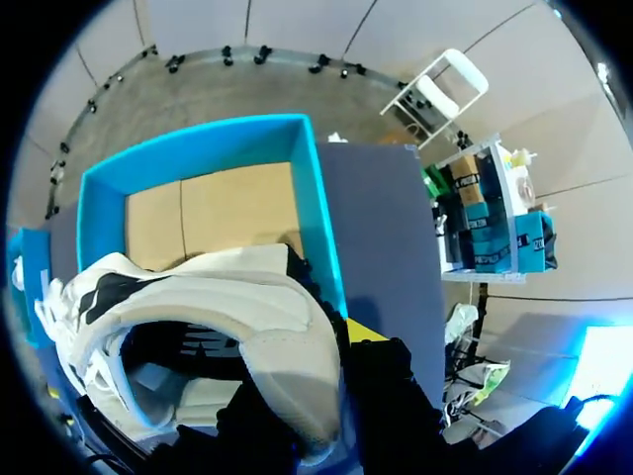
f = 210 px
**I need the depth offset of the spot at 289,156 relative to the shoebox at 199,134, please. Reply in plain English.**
From the viewpoint, the spot at 289,156 is farther than the shoebox at 199,134 by approximately 14.4 centimeters.

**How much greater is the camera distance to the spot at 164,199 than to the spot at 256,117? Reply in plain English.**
How much farther the spot at 164,199 is than the spot at 256,117 from the camera: 6.6 centimeters.

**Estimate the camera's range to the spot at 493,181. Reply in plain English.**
Along the camera's viewing axis, the spot at 493,181 is 90.6 centimeters out.

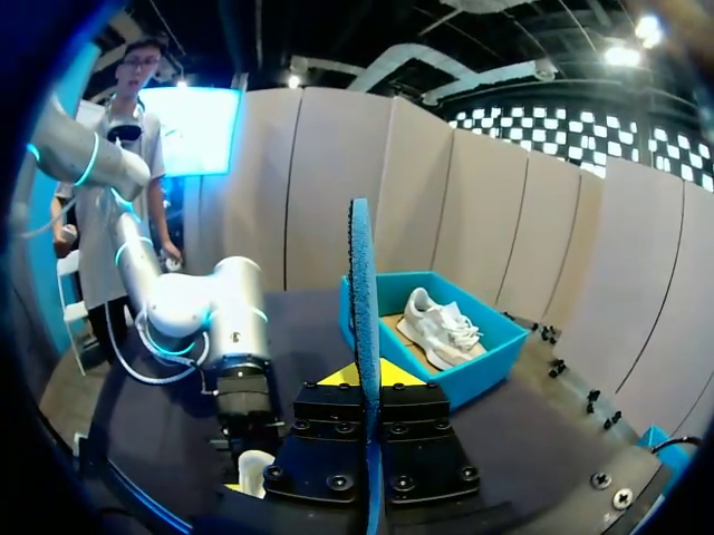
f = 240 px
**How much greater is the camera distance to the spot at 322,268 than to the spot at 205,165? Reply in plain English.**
How much farther the spot at 322,268 is than the spot at 205,165 from the camera: 64.1 centimeters.

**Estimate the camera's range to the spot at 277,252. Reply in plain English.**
Along the camera's viewing axis, the spot at 277,252 is 171.3 centimeters out.

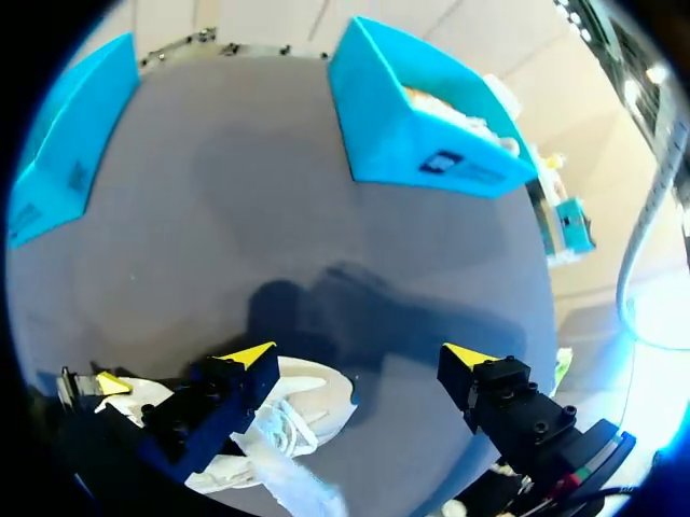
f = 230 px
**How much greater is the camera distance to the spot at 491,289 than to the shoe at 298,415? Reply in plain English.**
How much farther the spot at 491,289 is than the shoe at 298,415 from the camera: 23.3 centimeters.

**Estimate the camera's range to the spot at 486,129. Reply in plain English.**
Along the camera's viewing axis, the spot at 486,129 is 31.5 centimeters out.

